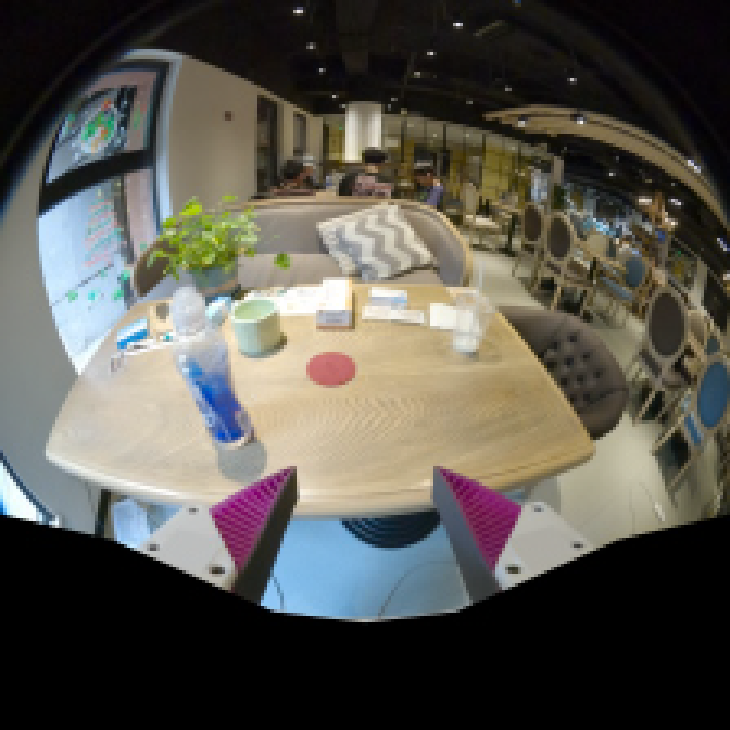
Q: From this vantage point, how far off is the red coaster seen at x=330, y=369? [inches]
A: about 18.8 in
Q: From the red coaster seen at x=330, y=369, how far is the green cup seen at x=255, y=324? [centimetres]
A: about 15.9 cm
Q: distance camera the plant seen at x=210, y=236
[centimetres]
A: about 54.0 cm
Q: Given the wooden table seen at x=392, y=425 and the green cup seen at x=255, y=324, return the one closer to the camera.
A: the wooden table
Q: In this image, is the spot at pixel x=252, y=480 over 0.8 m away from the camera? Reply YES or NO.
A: NO
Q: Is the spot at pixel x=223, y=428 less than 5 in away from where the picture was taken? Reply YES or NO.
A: NO
